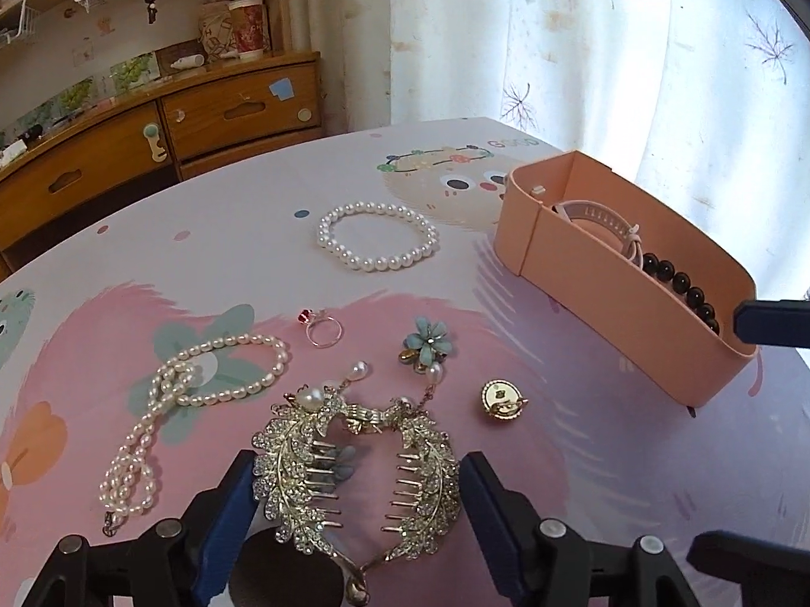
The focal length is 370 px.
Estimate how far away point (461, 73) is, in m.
0.404
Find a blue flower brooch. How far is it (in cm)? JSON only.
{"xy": [429, 341], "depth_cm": 15.5}
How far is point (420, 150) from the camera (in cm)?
32.1
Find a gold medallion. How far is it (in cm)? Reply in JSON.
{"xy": [503, 398], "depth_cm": 14.6}
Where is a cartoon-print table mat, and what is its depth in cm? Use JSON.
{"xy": [580, 493], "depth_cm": 12.1}
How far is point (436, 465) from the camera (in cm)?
12.6
